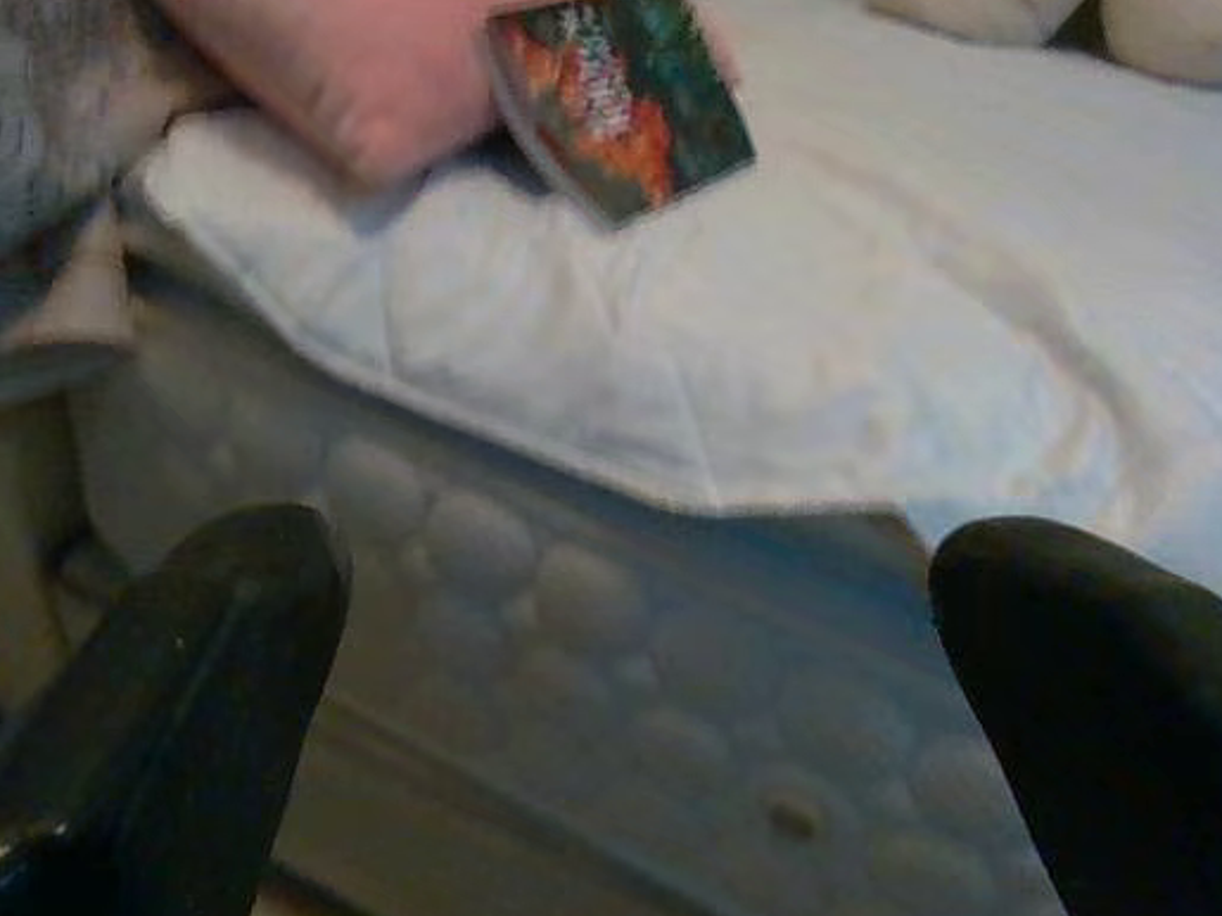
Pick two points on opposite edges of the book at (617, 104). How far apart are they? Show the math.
Actual size: about 13.8 cm
Endpoints: (571, 0), (663, 205)
Size in pixels = sqrt((663 - 571)^2 + (205 - 0)^2) = 225 px
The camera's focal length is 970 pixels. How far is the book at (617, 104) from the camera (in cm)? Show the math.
Distance = focal length * actual size / size in pixels = 970 * 13.8 / 225 = 59.5 cm
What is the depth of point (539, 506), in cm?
50.2
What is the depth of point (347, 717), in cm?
65.1
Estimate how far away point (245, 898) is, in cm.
7.6
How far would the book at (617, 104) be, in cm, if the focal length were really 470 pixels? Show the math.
Distance = focal length * actual size / size in pixels = 470 * 13.8 / 225 = 28.8 cm
